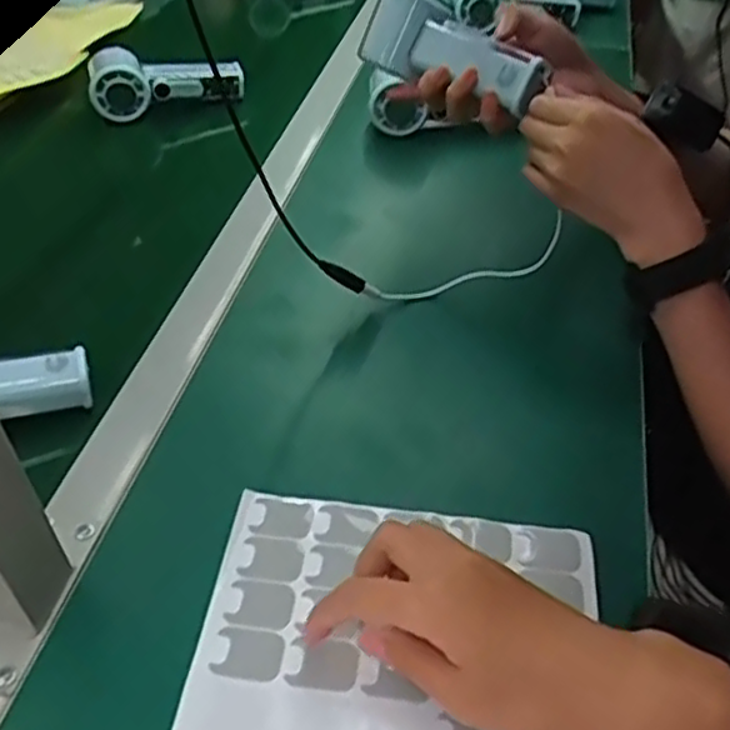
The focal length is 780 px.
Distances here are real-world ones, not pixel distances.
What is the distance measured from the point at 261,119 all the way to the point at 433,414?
1.418 feet

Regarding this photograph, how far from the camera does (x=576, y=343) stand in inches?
20.68

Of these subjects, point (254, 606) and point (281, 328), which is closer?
point (254, 606)

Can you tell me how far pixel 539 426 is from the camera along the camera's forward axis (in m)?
0.509

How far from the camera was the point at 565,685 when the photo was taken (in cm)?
30.9

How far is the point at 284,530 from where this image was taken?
43.0cm

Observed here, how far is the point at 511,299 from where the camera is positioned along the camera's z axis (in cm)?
54.7

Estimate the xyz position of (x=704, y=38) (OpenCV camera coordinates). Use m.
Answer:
(0.481, -0.464, 1.101)

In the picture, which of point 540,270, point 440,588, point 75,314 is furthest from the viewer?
point 75,314

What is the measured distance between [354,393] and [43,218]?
347 millimetres

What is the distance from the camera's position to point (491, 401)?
51.0 centimetres

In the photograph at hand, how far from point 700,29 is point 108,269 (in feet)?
3.045

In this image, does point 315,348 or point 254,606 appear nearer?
point 254,606

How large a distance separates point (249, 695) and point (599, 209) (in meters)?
0.347

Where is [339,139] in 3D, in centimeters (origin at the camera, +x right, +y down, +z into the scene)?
(-2.4, -21.5, 73.9)

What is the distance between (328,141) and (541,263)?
0.286 metres

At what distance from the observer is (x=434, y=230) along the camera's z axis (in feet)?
2.191

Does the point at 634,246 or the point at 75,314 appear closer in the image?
the point at 634,246

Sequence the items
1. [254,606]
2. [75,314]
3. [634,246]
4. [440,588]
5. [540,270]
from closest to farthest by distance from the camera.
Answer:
[440,588], [254,606], [634,246], [540,270], [75,314]

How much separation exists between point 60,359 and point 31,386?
0.091 ft

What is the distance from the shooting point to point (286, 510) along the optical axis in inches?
17.20

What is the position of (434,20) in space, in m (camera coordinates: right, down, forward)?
(0.049, -0.245, 0.553)

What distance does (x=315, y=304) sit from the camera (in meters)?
0.547
